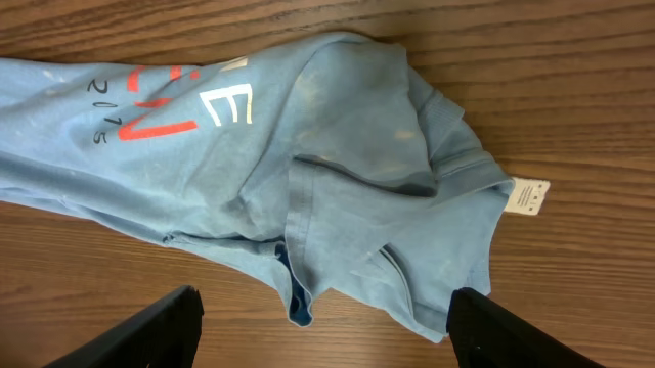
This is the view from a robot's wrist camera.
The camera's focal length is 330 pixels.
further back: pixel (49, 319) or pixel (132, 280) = pixel (49, 319)
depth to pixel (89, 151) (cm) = 24.0
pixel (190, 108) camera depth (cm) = 21.3
